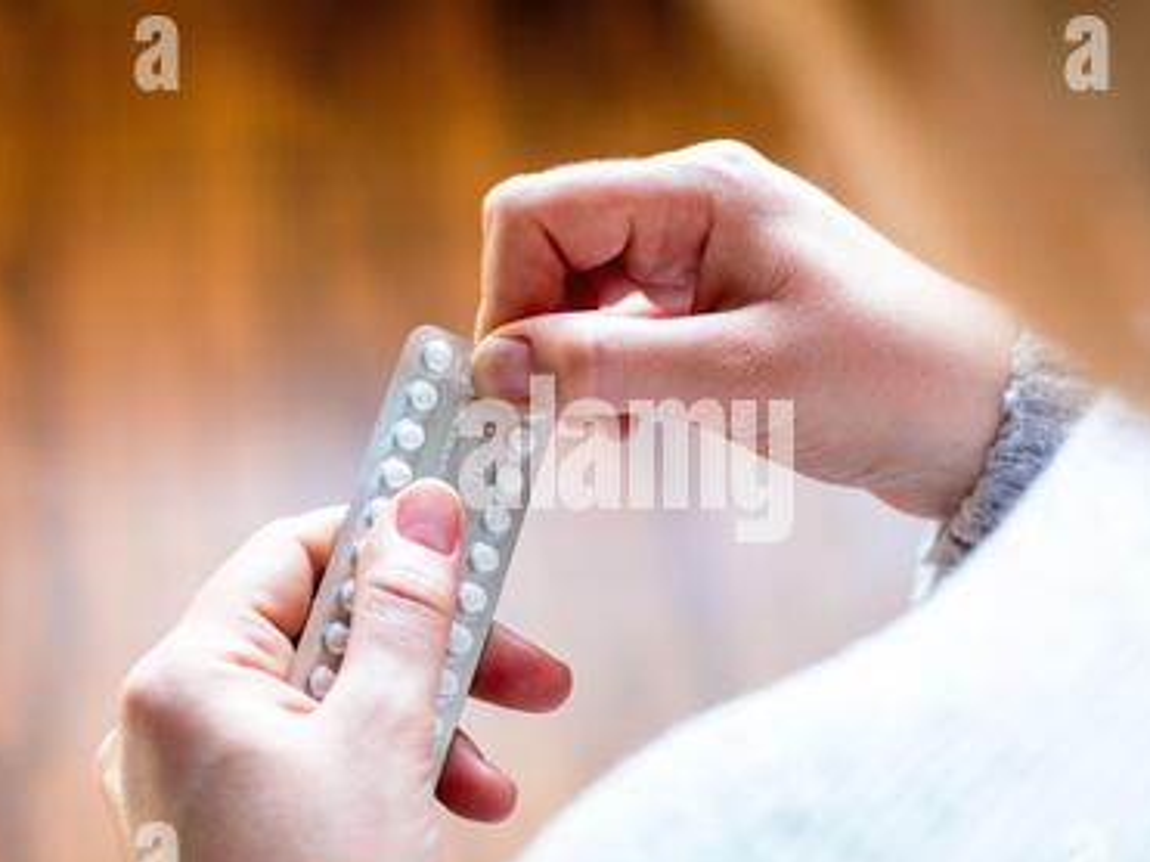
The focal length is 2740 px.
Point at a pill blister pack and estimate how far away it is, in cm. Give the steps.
Location: (454, 457)
Edge pixels: (438, 761), (469, 342)
Size in the image = √((469 − 438)² + (761 − 342)²) = 420 px
Actual size ≈ 8.8 cm
Depth = focal length × actual size / size in the image = 2740 × 8.8 / 420 = 57.4 cm
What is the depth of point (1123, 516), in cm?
47.7
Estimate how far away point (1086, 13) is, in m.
0.505
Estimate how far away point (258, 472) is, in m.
0.847
